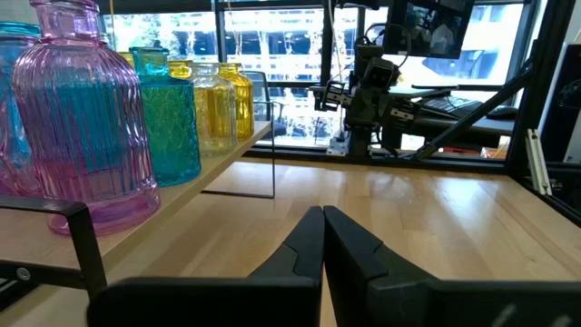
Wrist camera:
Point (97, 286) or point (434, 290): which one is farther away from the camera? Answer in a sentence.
Of point (97, 286) and point (434, 290), the camera is farther from point (97, 286).
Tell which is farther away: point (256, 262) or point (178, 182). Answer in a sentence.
Of point (256, 262) and point (178, 182), the one with the larger depth is point (256, 262).
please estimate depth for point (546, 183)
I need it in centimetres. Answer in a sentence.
From where the picture was taken, point (546, 183) is about 61.5 centimeters away.
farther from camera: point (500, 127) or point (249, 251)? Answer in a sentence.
As for point (500, 127) and point (249, 251), the farther away is point (500, 127).
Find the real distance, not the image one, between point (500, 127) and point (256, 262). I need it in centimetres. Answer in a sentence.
The straight-line distance between point (500, 127) and point (256, 262) is 85.9 centimeters.
